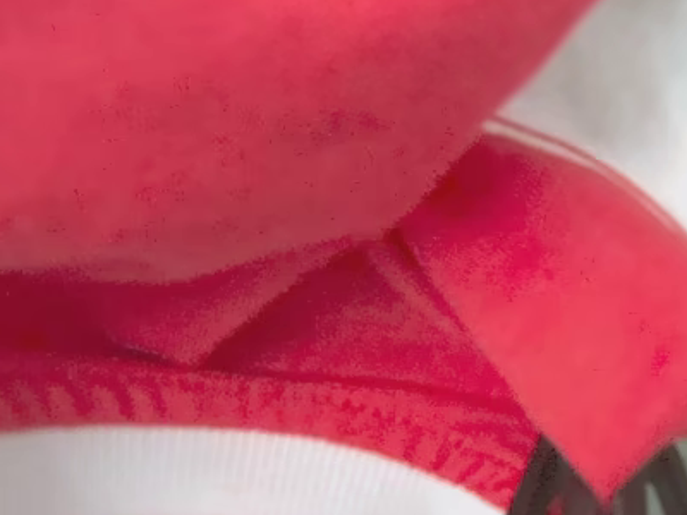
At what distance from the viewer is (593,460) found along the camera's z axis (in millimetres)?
85

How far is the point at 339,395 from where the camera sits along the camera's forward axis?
0.11 metres

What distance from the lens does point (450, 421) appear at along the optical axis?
0.10 m

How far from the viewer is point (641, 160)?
11.4cm

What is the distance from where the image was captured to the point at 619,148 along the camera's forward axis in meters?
0.12

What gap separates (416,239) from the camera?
10.8 centimetres

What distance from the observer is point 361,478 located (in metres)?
0.10

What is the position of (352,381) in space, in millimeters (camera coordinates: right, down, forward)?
(1, 16, 109)

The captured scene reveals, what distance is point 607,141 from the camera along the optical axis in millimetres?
116

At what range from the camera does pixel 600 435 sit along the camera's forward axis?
8.7 cm

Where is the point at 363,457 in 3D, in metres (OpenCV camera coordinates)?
(0.002, 0.025, 0.105)
